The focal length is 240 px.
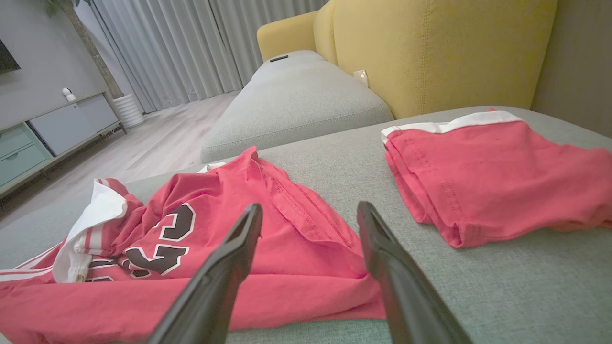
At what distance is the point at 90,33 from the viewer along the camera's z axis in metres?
2.767

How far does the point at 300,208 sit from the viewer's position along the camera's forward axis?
0.230 meters

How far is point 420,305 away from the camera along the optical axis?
0.064m

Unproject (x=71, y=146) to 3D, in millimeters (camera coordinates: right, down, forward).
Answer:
(-2067, -393, 2004)

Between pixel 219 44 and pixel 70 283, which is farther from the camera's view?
pixel 219 44

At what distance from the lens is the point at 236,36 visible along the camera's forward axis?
3.138m

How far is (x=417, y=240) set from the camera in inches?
7.52

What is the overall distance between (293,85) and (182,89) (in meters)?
3.338

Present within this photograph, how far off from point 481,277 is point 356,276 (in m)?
0.084

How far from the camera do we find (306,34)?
243.3cm

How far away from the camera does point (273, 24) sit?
2484 millimetres

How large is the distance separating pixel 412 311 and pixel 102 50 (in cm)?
431.3

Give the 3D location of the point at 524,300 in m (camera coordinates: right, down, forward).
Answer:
(0.137, 0.069, 0.143)

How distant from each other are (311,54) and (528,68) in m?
1.682

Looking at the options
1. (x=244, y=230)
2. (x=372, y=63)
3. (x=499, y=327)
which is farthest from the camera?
(x=372, y=63)

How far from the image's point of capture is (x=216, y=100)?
315.1 cm

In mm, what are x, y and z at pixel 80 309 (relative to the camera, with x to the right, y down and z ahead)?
(-173, 91, 173)

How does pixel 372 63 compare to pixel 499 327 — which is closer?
pixel 499 327

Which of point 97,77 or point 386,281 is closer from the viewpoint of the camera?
point 386,281

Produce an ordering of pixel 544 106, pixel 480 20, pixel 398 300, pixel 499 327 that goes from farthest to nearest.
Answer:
pixel 544 106, pixel 480 20, pixel 499 327, pixel 398 300

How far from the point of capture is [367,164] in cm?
29.4

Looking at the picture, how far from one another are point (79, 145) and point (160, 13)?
208.3 centimetres

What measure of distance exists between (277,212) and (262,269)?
0.070m
